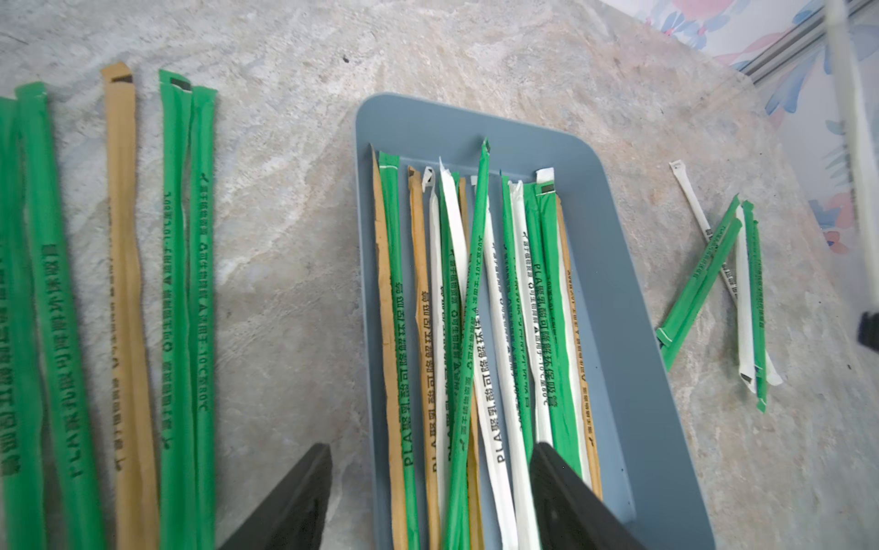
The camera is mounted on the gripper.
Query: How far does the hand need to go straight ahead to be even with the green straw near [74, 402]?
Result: Close to 26 mm.
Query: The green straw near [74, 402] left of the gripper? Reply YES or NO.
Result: YES
